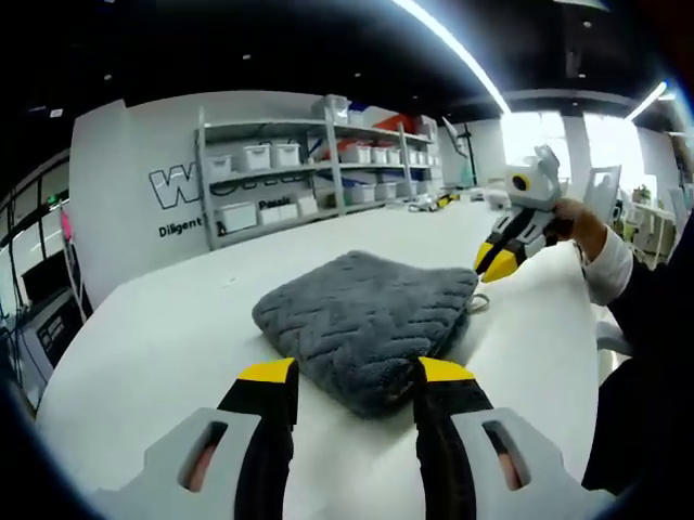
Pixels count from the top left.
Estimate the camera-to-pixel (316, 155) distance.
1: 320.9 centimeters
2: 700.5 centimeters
1
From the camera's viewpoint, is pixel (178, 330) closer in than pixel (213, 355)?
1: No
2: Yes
1
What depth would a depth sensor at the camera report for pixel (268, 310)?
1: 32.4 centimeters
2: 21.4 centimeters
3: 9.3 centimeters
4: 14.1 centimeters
2
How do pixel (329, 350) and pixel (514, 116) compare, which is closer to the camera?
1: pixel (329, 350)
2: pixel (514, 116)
1
